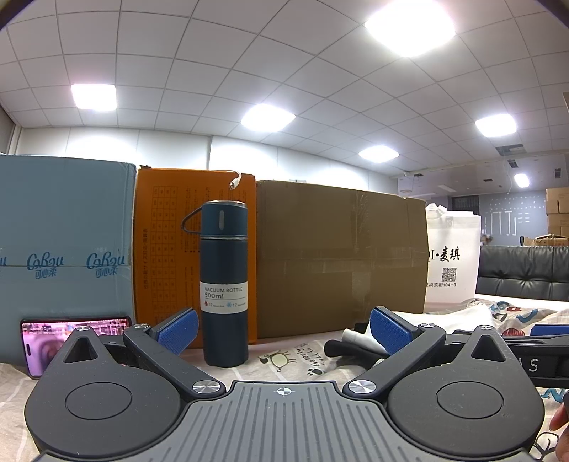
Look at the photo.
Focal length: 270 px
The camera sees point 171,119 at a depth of 310.1 centimeters.
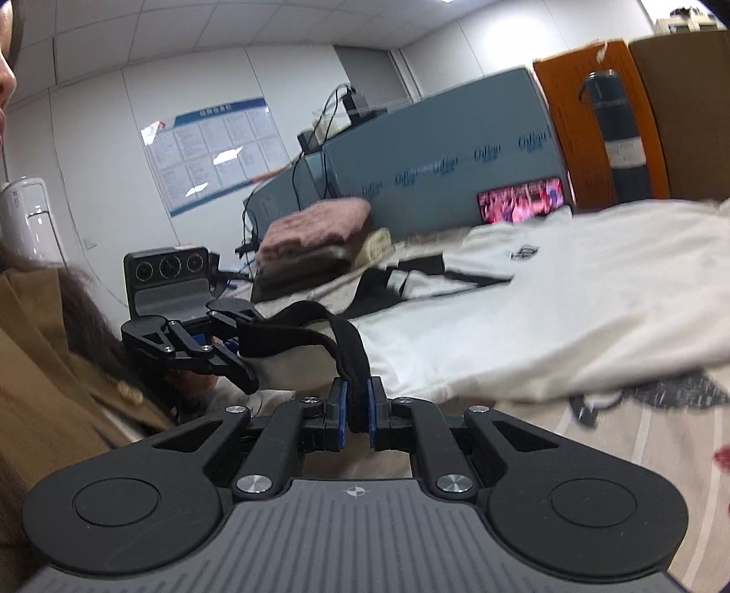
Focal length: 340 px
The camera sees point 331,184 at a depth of 80.2 centimeters.
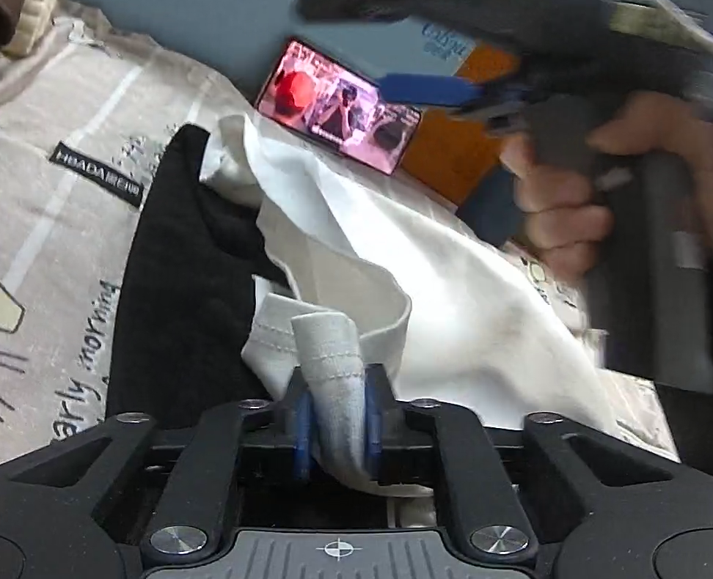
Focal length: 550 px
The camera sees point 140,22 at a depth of 37.0 centimeters.
